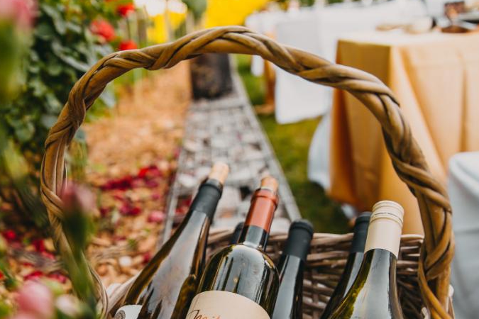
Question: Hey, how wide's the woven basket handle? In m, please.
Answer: 0.306 m

